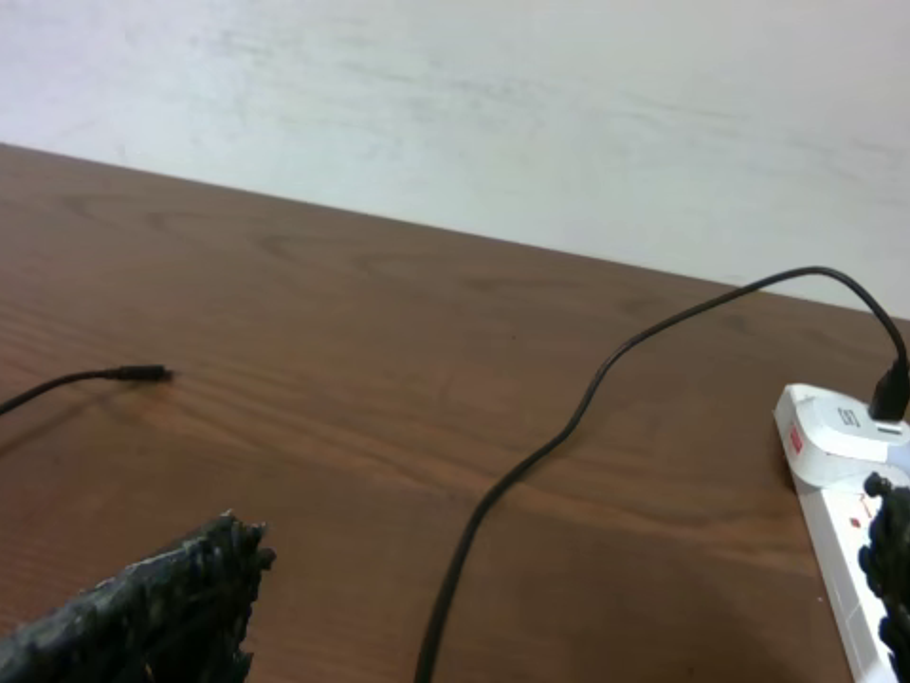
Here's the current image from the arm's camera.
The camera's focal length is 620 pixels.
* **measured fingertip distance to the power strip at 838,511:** 27 cm
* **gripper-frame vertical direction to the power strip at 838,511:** down
